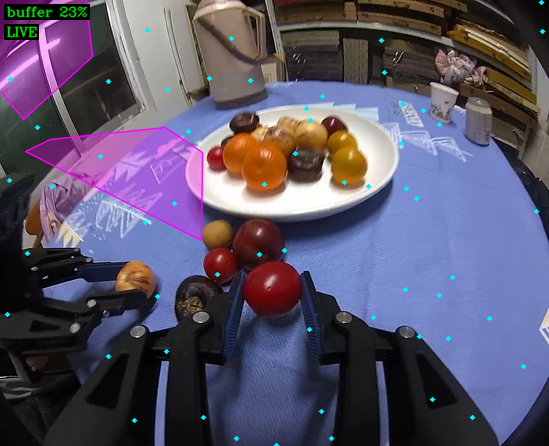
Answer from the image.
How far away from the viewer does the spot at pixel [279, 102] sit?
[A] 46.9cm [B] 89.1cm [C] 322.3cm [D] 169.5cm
[A]
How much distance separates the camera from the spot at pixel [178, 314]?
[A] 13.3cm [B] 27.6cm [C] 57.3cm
[A]
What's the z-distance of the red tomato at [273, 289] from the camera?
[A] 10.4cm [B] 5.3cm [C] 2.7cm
[A]
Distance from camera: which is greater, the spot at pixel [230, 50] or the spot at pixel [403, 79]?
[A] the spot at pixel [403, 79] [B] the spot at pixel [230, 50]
[A]
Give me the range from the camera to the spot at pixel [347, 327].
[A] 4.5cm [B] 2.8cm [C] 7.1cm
[C]
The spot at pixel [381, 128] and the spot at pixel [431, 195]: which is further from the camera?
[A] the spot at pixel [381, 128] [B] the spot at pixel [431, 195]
[A]
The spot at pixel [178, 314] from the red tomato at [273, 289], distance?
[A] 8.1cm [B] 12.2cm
[A]
